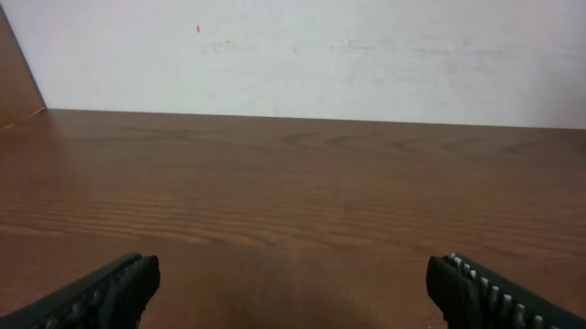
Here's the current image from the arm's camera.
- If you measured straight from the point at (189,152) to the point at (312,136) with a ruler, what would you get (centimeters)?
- About 21.8 centimeters.
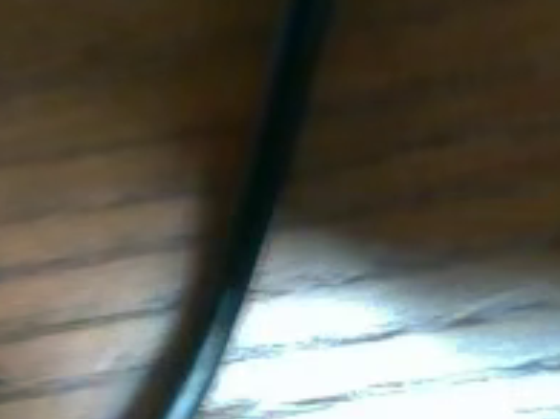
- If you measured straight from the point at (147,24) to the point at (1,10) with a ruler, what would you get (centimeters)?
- About 1.4 centimeters.
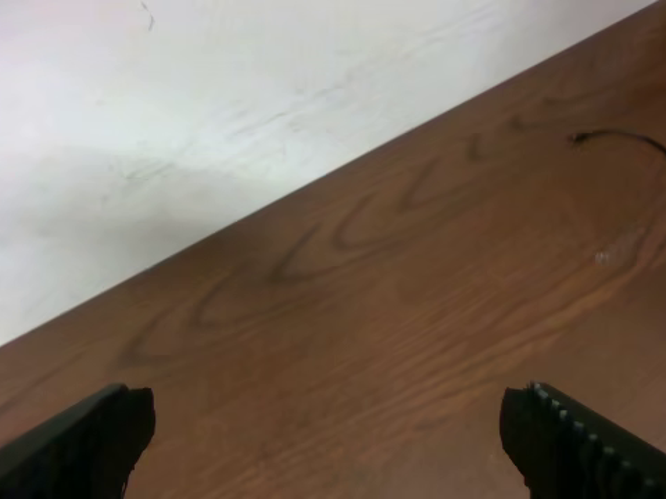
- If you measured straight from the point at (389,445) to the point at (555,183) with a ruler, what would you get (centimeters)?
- About 41.8 centimeters.
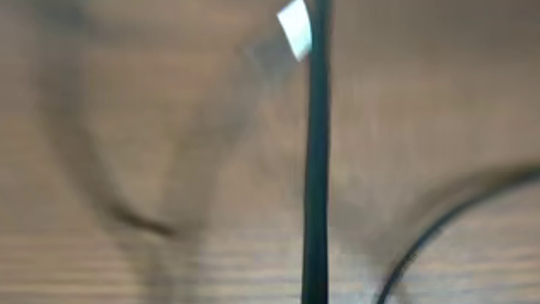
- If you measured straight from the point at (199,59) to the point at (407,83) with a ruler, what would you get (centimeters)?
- About 9.2 centimeters.
